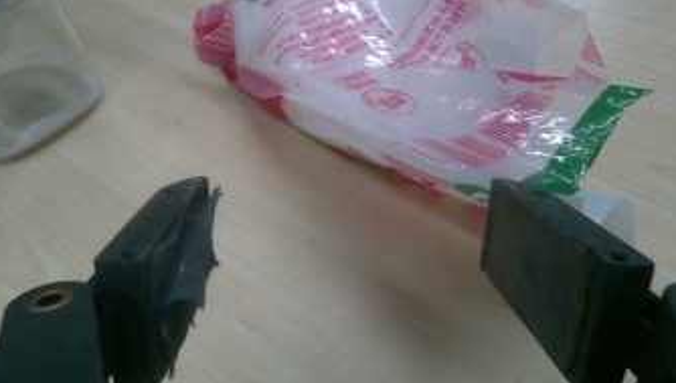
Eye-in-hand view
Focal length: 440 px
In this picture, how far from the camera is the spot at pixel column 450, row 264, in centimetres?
17.4
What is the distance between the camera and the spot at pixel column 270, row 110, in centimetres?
22.5
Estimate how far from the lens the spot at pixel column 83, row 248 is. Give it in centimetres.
17.3
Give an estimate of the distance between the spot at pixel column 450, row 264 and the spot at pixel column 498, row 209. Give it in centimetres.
8.2
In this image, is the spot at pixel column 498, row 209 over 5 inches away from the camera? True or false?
False
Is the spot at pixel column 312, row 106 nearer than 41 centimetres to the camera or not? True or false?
True
